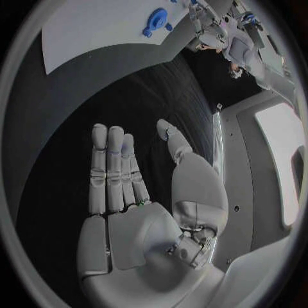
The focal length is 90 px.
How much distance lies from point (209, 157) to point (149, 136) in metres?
1.565

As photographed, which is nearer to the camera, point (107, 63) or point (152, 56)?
point (107, 63)

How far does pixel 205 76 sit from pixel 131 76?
2.882 m

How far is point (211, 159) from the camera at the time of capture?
1707mm

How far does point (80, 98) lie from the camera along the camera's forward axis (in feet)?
0.561

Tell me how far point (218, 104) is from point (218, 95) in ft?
0.929

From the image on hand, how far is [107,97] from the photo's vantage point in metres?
0.542

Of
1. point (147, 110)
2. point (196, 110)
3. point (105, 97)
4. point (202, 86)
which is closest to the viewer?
point (105, 97)

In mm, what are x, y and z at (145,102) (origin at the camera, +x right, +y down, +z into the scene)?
(-55, -375, 747)

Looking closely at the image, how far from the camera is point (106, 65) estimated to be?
16.8 cm

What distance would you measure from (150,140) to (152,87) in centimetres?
49.8

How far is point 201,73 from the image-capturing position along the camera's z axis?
84.47 inches

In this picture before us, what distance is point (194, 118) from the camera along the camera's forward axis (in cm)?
139.1

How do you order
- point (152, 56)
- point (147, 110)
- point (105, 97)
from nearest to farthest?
point (152, 56) → point (105, 97) → point (147, 110)

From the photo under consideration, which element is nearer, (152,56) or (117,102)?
(152,56)

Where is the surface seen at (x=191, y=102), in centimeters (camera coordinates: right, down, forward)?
(74.6, -75.9, 143.7)

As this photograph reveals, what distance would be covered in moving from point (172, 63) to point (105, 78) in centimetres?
172.4

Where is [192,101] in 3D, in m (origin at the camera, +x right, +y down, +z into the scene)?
(0.816, -0.825, 1.509)

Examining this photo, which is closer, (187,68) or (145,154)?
(145,154)

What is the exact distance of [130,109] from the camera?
643 mm

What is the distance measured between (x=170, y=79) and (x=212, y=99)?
8.090 feet

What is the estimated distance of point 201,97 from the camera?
2095 mm

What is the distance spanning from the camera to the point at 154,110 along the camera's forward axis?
0.798m
